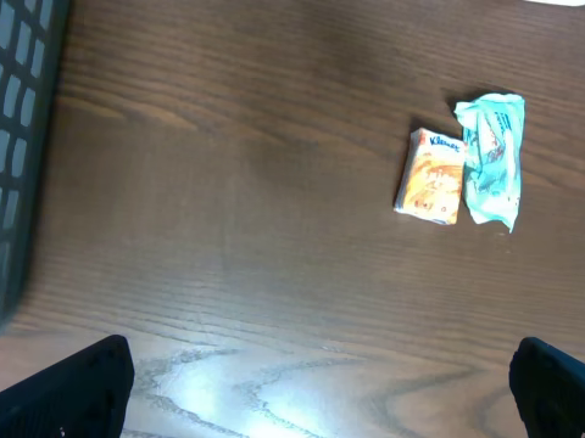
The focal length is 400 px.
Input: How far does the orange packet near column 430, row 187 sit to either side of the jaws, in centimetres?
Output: Something like 9.2 cm right.
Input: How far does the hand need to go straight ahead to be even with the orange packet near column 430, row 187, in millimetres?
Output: Around 240 mm to go.
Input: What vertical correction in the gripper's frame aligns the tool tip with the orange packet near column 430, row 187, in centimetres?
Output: Go 5.0 cm down.
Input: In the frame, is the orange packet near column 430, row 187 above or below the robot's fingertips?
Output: The orange packet near column 430, row 187 appears above the robot's fingertips in the frame.
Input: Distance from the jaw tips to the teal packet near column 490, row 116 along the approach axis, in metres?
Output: About 0.272 m along the axis.
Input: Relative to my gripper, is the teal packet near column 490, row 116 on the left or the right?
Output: For the teal packet near column 490, row 116, it's right.
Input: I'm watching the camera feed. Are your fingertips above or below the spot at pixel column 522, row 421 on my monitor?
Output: In the shot, the fingertips are above the spot at pixel column 522, row 421.
